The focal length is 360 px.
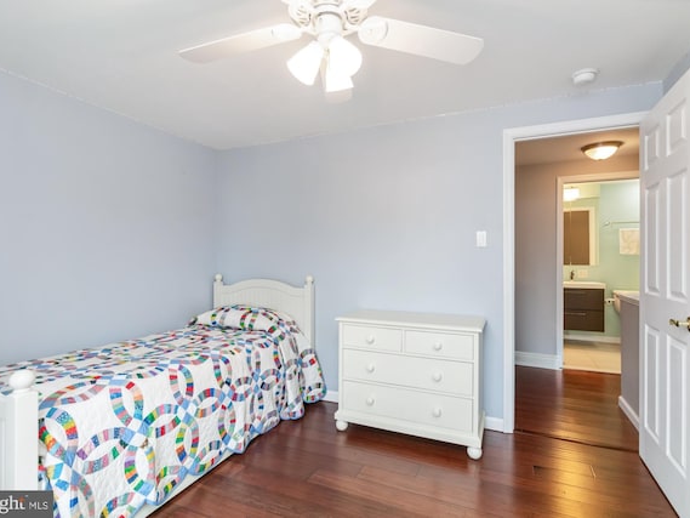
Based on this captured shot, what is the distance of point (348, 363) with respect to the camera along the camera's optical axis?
2.57 m

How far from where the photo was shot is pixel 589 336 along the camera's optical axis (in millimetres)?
5254

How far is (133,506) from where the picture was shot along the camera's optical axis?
1686 millimetres

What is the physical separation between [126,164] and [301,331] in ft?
6.10

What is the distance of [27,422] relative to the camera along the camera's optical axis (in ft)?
4.31

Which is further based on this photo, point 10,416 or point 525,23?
point 525,23

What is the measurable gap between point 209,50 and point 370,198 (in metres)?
1.73

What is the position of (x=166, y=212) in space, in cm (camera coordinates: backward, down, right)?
(-307, -38, -148)

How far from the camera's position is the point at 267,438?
249cm

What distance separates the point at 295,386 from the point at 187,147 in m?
2.27

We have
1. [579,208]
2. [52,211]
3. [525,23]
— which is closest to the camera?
[525,23]

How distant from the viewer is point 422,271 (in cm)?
276

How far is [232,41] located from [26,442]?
161 cm

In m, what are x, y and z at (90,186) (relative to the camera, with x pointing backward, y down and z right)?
(-2.52, -0.49, -1.72)

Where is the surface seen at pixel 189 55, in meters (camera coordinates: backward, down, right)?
(-1.43, -0.79, -0.60)

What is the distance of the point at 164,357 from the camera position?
2184 mm

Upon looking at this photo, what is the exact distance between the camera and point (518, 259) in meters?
4.24

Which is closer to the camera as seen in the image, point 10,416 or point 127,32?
point 10,416

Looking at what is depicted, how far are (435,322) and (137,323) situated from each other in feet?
7.34

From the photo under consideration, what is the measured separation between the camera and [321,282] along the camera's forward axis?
10.3ft

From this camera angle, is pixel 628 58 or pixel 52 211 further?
pixel 52 211

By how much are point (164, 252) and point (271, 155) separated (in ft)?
4.10

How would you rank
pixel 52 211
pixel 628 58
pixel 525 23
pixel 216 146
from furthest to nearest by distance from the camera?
1. pixel 216 146
2. pixel 52 211
3. pixel 628 58
4. pixel 525 23
